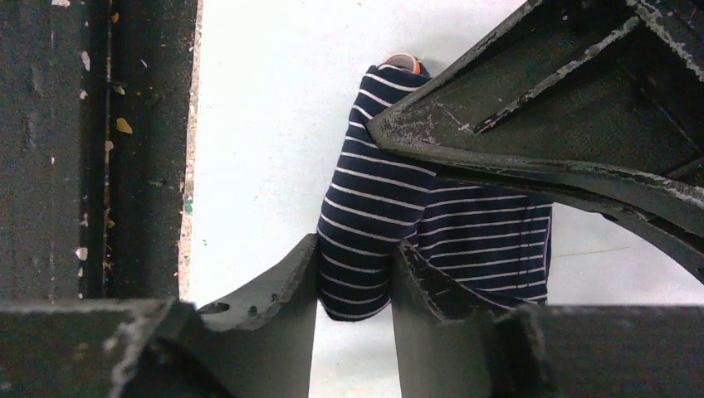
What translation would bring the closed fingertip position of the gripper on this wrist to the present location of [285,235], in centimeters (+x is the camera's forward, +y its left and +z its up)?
(0.7, 3.0, 0.2)

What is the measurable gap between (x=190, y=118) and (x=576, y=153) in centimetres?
14.2

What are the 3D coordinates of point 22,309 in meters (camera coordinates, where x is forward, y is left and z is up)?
(0.035, 0.033, -0.011)

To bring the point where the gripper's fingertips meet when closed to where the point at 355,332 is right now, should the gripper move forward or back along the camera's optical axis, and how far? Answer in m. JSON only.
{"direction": "forward", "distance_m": 0.028}

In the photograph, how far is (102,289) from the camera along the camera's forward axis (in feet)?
0.463

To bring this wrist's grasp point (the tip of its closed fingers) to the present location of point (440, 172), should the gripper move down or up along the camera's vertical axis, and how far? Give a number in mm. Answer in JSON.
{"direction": "up", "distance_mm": 27}

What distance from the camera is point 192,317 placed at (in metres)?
0.041

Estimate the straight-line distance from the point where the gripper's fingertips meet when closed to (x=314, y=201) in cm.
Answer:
2.6

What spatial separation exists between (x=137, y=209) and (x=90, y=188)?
0.020 metres

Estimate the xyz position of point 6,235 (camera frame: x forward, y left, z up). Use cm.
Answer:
(11.7, 11.6, -1.1)

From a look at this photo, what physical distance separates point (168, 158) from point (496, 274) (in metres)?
0.158

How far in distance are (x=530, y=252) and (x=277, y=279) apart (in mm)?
135

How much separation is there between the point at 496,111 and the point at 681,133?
4.7cm

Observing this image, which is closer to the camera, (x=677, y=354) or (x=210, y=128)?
(x=677, y=354)

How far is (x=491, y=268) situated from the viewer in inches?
6.82

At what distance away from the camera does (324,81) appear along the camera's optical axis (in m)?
0.152

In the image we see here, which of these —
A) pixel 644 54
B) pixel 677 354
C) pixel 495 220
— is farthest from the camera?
pixel 495 220

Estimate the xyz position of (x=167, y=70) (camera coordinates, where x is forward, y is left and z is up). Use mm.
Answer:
(143, 76, 52)

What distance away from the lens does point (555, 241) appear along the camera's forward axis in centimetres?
22.2

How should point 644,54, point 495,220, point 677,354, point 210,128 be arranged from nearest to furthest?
point 677,354 < point 644,54 < point 210,128 < point 495,220

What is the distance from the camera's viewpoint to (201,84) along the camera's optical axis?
13.4 cm

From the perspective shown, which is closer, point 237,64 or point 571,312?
point 571,312

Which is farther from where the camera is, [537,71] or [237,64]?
[237,64]

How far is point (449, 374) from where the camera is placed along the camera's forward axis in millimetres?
60

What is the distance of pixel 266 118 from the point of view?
14.5 cm

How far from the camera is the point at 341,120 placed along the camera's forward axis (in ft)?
0.516
